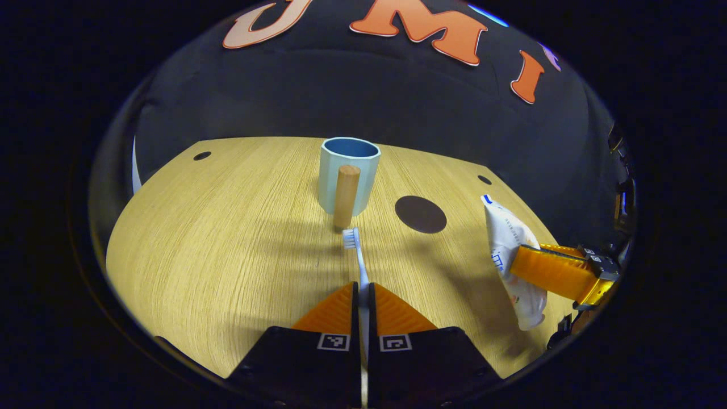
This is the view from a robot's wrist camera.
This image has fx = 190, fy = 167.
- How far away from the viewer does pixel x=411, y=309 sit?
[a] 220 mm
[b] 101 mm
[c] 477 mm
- b
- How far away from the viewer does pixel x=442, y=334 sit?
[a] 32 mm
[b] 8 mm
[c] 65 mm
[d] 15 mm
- c
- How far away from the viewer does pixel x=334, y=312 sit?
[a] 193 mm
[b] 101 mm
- b
